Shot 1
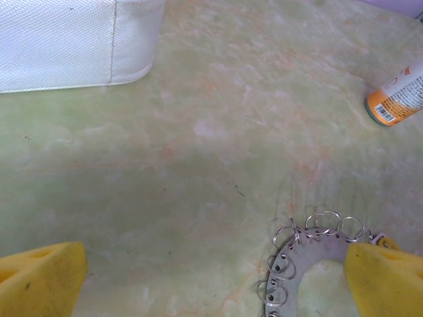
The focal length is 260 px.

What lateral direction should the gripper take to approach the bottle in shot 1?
right
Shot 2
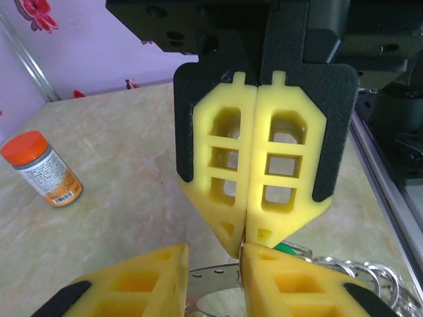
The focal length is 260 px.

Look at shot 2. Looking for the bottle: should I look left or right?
left
